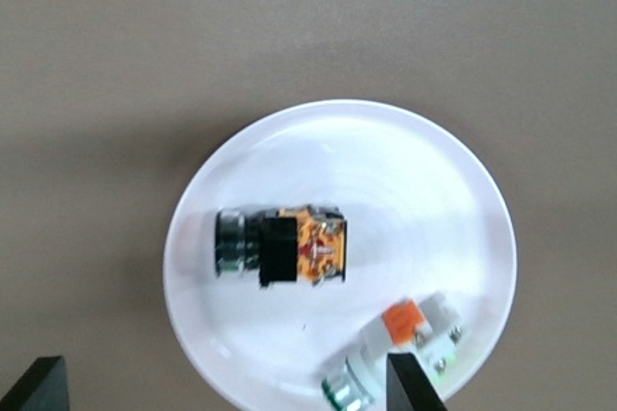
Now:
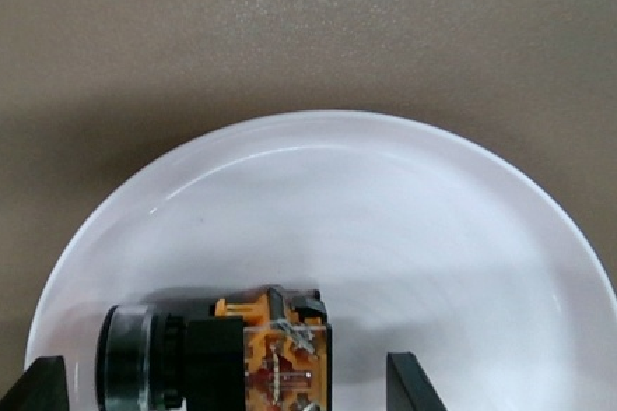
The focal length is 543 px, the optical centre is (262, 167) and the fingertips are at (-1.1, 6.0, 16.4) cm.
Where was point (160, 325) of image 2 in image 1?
[248, 220]
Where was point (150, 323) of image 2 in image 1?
[243, 220]
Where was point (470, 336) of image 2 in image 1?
[427, 238]
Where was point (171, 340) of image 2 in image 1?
[255, 229]
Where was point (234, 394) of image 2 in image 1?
[290, 257]
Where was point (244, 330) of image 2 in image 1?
[297, 222]
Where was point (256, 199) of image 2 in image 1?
[302, 151]
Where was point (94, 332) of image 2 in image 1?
[204, 229]
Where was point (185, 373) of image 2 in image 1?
[264, 245]
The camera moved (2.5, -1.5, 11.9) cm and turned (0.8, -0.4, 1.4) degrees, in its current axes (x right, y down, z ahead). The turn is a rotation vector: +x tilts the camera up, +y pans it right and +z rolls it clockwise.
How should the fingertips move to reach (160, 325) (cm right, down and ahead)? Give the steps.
In image 1: (248, 220)
Lens distortion: small
With the camera's turn undone = (248, 220) rotated by (-0.8, 0.4, -1.4) degrees = (253, 228)
Shift in y = 228 - 325 = -97 px
Pixels from centre = 228 - 167 = 61 px
Depth = (focal length * move down - pixels from centre * move ahead) / shift = (543 * (-1.5) - 61 * 11.9) / (-97) = (-814.5 - 725.9) / (-97) = -1540.4 / (-97) = 15.9 cm
Right of the camera = (x - centre x) * depth / focal length = (160 - 262) * 15.9 / 543 = -3.0 cm
Down from the camera = (y - centre y) * depth / focal length = (325 - 167) * 15.9 / 543 = 4.6 cm
Offset = (right, down, depth) - fingertips = (-3.0, 4.6, 15.9) - (-1.1, 6.0, 16.4) = (-1.9, -1.4, -0.5) cm
Between the fingers? maybe
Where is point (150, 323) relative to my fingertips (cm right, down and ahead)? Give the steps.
In image 1: (243, 220)
Lens distortion: small
With the camera's turn undone = (243, 220) rotated by (-0.8, 0.4, -1.4) degrees = (248, 228)
Shift in x = 248 - 150 = 98 px
Pixels from centre = 248 - 262 = -14 px
Depth = (focal length * move right - pixels from centre * move ahead) / shift = (543 * 2.5 - (-14) * 11.9) / 98 = (1357.5 - (-166.6)) / 98 = 1524.1 / 98 = 15.6 cm
Right of the camera = (x - centre x) * depth / focal length = (150 - 262) * 15.6 / 543 = -3.2 cm
Down from the camera = (y - centre y) * depth / focal length = (323 - 167) * 15.6 / 543 = 4.5 cm
Offset = (right, down, depth) - fingertips = (-3.2, 4.5, 15.6) - (-1.1, 6.0, 16.4) = (-2.1, -1.5, -0.8) cm
Between the fingers? maybe
